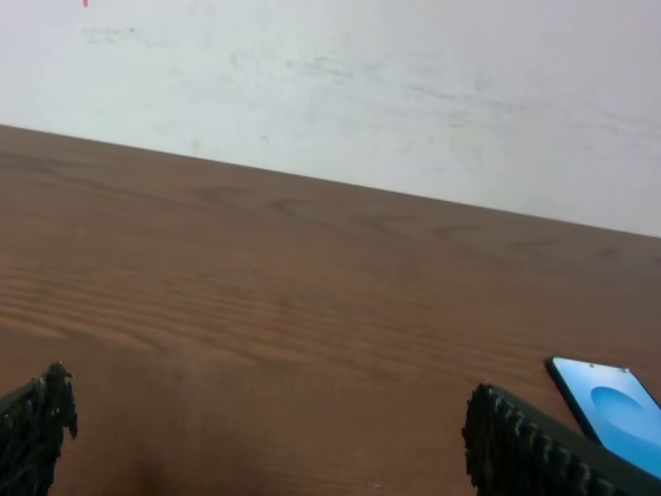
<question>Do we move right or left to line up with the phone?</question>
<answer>right</answer>
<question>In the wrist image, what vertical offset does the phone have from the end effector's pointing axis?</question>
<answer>18.7 centimeters down</answer>
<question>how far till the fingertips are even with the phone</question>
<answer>around 16.9 centimeters</answer>
